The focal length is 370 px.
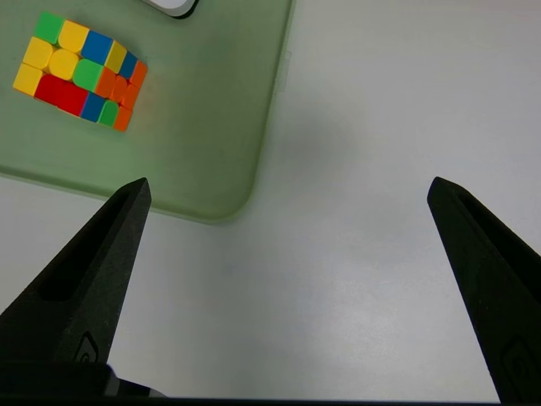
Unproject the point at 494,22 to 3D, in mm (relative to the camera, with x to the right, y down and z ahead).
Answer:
(158, -128, 263)

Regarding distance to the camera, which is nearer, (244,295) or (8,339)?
(8,339)

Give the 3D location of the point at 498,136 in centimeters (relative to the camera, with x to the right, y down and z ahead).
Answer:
(16.1, -4.7, 26.4)

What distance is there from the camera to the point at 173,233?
28.5 cm

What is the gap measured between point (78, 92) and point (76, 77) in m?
0.010

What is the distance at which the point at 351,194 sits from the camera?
0.273 metres

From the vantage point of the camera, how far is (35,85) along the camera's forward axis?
233 mm

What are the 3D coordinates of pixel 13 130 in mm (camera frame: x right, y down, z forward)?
(-214, -60, 294)

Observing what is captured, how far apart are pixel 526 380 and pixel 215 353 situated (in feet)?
0.800

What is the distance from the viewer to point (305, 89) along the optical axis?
0.275 m

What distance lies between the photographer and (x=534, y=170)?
0.262 metres

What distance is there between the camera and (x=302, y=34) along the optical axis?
27.5 cm

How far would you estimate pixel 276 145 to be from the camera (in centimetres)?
27.7

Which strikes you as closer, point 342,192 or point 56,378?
point 56,378

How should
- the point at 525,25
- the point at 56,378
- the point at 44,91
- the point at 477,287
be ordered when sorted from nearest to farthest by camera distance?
the point at 56,378 < the point at 477,287 < the point at 44,91 < the point at 525,25

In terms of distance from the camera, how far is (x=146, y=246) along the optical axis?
287 mm

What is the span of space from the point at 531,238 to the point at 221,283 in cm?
22.6

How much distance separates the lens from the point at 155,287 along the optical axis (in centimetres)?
28.7

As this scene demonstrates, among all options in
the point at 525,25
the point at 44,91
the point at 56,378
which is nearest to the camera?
the point at 56,378

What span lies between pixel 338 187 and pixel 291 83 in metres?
0.085

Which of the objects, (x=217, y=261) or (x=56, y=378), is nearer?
(x=56, y=378)

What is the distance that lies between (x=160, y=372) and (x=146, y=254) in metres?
0.095
